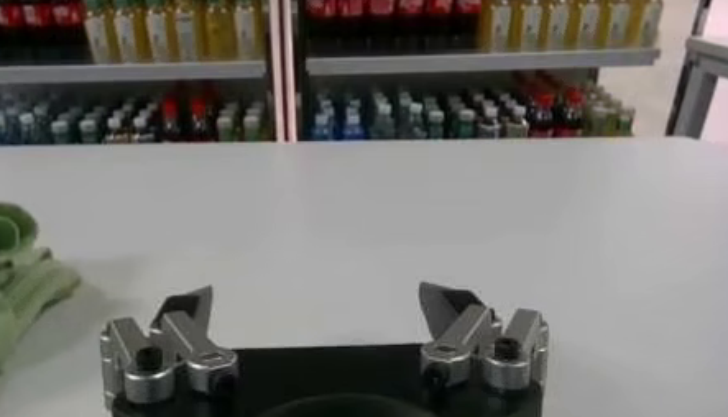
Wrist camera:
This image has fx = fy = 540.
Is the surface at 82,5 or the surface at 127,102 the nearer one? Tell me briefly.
Closer: the surface at 82,5

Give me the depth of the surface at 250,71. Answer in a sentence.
The depth is 1.35 m.

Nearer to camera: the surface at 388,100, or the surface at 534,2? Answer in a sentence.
Pretty sure it's the surface at 534,2.

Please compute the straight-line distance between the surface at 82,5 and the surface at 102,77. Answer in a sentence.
The distance is about 0.18 m.

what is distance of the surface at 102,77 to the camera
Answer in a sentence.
That's 1.31 m.

